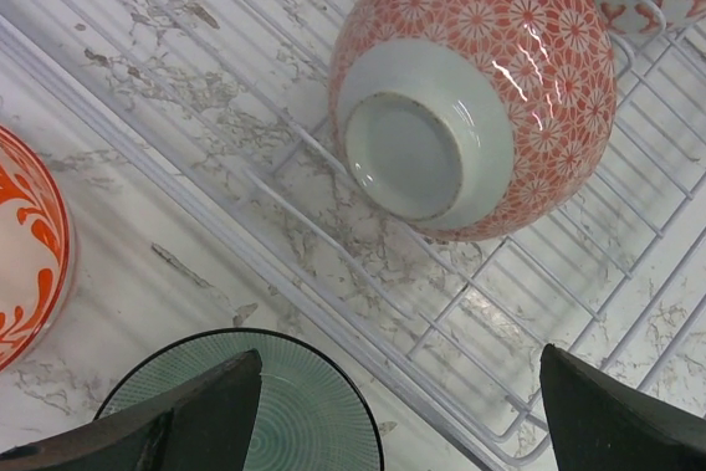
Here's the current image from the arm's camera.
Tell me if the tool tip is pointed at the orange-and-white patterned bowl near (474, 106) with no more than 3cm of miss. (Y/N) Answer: N
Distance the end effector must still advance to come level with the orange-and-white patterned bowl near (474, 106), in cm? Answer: 5.9cm
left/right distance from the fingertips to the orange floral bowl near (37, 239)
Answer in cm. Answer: 16.4cm left
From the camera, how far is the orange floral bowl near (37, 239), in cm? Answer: 21.8cm
